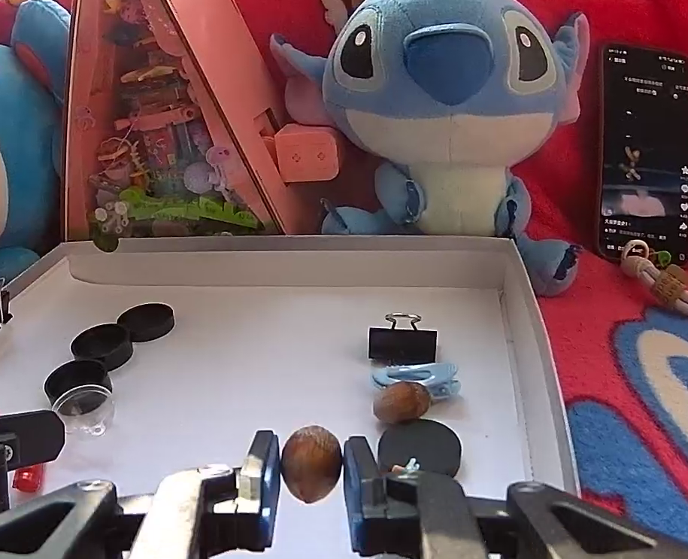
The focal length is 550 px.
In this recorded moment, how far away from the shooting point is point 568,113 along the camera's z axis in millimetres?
346

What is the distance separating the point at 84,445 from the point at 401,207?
220 mm

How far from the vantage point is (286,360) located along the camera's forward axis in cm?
28.1

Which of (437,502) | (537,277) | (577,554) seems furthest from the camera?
(537,277)

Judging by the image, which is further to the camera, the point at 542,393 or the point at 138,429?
the point at 138,429

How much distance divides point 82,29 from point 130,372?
0.22 meters

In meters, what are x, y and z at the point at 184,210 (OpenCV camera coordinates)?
(-0.104, -0.046, 0.357)

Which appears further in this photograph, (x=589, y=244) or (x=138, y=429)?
(x=589, y=244)

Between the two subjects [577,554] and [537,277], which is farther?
[537,277]

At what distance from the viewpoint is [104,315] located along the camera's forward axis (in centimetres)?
32.7

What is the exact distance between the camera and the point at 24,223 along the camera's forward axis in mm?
362

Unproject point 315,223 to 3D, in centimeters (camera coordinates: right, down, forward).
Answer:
(-1.9, -3.7, 36.9)

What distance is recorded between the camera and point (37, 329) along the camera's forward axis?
31.5cm

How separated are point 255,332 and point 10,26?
1.052 feet

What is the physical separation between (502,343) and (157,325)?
18.7 cm

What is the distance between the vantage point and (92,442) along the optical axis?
0.753 feet

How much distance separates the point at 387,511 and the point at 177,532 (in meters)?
0.04

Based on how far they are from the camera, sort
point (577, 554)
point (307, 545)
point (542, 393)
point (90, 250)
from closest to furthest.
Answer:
point (577, 554), point (307, 545), point (542, 393), point (90, 250)

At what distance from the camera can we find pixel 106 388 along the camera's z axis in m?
0.25

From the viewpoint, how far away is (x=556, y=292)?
0.32m

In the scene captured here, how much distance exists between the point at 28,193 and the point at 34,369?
0.15m

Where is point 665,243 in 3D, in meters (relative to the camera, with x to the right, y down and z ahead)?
(0.234, -0.029, 0.359)

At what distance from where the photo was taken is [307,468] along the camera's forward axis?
0.12m
